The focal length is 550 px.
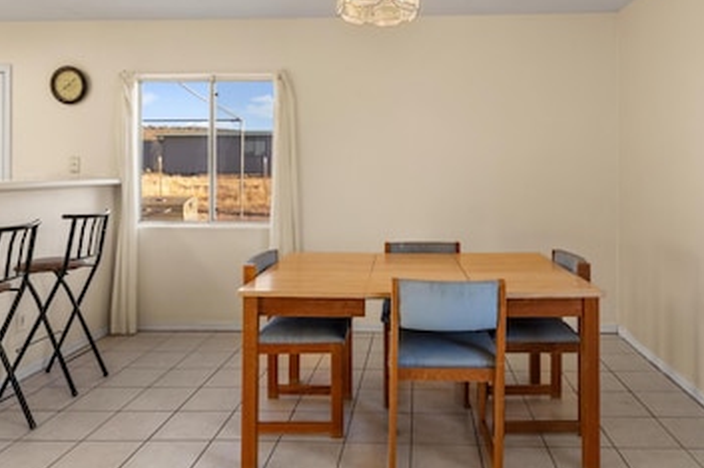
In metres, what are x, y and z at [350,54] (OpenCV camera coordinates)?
(0.00, -1.48, 4.35)

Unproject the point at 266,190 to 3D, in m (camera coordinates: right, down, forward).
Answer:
(-0.69, -0.39, 4.67)

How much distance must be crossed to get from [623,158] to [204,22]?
3562 mm

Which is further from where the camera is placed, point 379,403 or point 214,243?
point 214,243

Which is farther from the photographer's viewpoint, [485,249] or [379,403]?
[485,249]

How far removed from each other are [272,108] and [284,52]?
469 millimetres

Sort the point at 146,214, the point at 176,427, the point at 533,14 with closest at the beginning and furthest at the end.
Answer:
the point at 176,427, the point at 533,14, the point at 146,214

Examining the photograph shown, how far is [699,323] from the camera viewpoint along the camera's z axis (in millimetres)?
2965

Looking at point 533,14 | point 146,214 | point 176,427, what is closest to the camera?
point 176,427

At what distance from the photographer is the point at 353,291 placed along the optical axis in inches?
97.0

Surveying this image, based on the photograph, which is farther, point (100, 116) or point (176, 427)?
point (100, 116)

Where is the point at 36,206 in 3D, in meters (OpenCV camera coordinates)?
(-1.99, -0.21, 3.74)

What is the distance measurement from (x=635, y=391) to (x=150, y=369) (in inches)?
123

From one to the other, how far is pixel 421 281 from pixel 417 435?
0.99 m

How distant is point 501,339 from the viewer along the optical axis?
229 cm

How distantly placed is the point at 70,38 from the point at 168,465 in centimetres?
362

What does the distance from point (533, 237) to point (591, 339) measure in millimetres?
2040

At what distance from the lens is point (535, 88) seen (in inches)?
164

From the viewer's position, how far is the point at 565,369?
3719mm

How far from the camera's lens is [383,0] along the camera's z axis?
8.24 feet

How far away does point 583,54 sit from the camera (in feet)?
13.4

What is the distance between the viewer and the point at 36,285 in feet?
12.6

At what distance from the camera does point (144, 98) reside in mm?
4712
